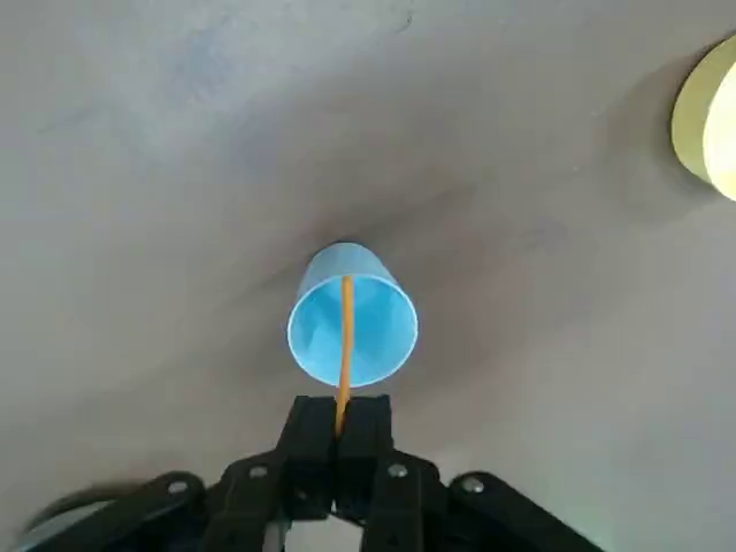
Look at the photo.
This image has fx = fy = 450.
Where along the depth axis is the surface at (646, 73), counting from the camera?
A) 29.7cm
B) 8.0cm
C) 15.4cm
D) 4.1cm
A)
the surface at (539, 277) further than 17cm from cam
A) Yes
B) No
A)
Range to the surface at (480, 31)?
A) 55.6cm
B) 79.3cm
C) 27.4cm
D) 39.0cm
C)
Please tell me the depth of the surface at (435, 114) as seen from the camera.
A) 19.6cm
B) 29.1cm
B)
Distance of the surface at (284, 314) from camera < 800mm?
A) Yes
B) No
A)
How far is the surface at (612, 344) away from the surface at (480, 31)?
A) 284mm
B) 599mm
A)
